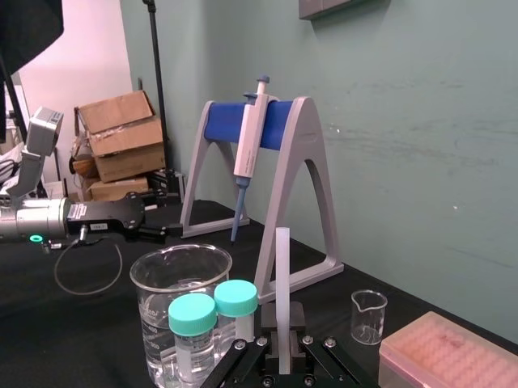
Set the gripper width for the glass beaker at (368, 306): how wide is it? 35 millimeters
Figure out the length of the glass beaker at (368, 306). 60 millimeters
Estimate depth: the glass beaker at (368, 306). 373 millimeters
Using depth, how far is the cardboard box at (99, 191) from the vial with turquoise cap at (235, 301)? 1698 millimeters
